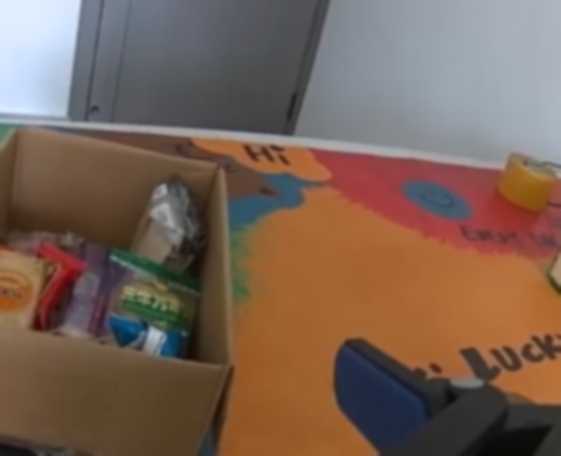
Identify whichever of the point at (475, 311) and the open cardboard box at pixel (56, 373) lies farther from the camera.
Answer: point at (475, 311)
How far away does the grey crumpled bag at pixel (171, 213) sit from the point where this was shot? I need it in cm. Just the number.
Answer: 40.4
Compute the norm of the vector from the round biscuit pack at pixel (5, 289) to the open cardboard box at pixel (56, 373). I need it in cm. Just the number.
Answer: 7.7
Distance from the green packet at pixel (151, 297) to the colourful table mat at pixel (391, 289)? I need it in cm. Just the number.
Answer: 27.1
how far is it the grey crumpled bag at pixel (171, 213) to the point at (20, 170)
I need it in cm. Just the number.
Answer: 12.2
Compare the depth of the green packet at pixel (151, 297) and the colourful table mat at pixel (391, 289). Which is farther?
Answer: colourful table mat
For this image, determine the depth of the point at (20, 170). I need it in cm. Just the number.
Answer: 42.2
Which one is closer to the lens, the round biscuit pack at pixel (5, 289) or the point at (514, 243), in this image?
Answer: round biscuit pack at pixel (5, 289)
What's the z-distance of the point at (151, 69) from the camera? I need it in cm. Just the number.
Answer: 209.4
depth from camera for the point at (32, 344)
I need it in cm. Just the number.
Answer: 25.9
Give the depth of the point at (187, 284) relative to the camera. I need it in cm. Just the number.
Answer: 38.7
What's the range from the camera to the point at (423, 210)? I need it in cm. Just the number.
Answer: 72.5
